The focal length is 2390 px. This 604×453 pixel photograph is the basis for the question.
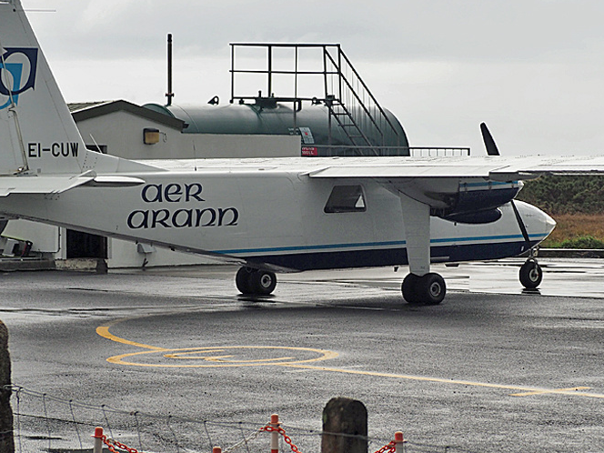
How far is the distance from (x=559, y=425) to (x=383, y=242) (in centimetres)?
2779

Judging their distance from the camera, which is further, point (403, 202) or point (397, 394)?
point (403, 202)

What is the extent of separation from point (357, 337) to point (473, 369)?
7.04 metres

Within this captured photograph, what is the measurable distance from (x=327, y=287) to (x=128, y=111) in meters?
15.0

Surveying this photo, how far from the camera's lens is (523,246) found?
181 ft

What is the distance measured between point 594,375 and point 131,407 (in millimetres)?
7181

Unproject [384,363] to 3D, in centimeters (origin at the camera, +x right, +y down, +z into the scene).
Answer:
(107, 178, 3109)

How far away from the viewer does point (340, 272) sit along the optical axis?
2876 inches

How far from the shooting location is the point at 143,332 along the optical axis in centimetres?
3814

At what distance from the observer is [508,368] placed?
98.7 feet

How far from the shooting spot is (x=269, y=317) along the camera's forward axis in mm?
43353

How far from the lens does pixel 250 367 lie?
99.2 ft

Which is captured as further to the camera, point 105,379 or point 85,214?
point 85,214

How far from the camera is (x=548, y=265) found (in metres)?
78.8

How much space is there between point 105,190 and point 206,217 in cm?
259

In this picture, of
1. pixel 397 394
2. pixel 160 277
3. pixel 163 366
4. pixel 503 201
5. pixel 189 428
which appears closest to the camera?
pixel 189 428

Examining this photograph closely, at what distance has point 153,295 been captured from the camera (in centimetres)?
5313

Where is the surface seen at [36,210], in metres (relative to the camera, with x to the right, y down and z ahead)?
(-4.67, -0.28, 42.12)

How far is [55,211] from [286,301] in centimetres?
883

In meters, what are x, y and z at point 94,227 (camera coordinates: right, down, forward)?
(-3.74, 0.02, 43.03)

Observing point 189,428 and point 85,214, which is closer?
point 189,428

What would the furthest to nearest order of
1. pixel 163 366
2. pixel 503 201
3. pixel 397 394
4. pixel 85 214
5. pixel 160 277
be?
1. pixel 160 277
2. pixel 503 201
3. pixel 85 214
4. pixel 163 366
5. pixel 397 394

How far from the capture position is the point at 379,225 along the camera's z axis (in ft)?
164
